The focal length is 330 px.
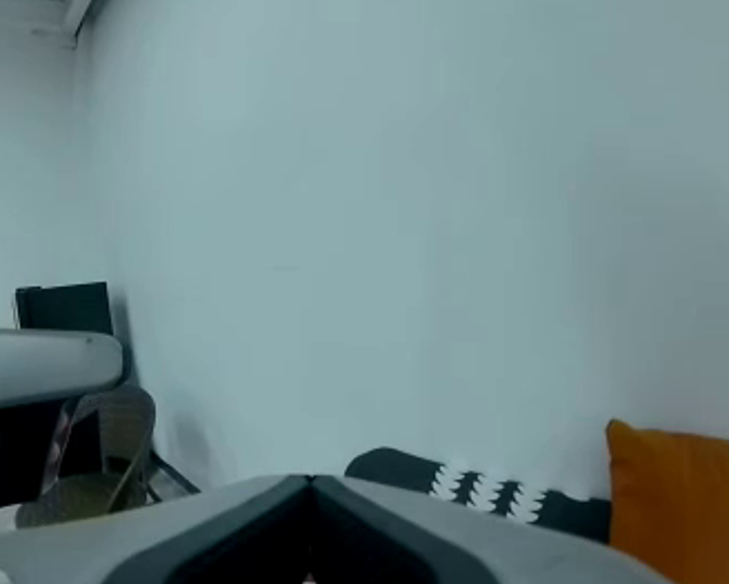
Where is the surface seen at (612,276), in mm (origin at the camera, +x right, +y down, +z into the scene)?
(324, -23, 401)

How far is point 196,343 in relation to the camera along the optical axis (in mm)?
974

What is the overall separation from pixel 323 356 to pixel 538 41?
2.154ft

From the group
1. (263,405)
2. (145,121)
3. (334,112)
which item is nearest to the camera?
(334,112)

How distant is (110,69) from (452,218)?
1.837 m

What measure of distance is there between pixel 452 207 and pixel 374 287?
0.627ft

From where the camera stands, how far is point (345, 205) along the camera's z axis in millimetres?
612

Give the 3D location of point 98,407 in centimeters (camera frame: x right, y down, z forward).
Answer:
(-90.8, 39.8, 90.4)

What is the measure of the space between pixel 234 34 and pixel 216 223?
1.674 feet

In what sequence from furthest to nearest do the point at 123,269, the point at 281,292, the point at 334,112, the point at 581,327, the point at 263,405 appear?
the point at 123,269 → the point at 263,405 → the point at 281,292 → the point at 334,112 → the point at 581,327

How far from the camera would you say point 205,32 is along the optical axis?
30.89 inches

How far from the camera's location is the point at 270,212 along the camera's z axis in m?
0.719

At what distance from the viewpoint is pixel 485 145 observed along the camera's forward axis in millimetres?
468

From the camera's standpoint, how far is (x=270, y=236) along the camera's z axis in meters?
0.729

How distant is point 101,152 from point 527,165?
6.144ft

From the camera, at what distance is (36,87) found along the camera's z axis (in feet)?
4.086

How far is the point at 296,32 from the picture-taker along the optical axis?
2.019 feet

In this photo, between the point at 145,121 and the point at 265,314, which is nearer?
the point at 265,314

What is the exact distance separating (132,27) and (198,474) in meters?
1.966

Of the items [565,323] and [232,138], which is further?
[232,138]

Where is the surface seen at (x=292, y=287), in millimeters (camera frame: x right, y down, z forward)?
(-154, -10, 710)

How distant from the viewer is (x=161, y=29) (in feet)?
3.033

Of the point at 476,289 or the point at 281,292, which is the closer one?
the point at 476,289
